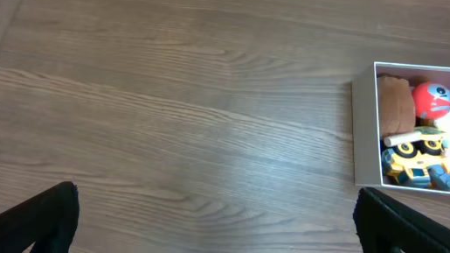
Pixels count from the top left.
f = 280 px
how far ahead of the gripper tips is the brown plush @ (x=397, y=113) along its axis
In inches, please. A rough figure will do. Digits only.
12
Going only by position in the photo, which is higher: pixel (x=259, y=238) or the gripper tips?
the gripper tips
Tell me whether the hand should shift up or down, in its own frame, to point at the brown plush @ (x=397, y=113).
down
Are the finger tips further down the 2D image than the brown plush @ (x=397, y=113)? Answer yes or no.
yes
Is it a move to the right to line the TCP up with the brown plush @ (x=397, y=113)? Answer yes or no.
yes
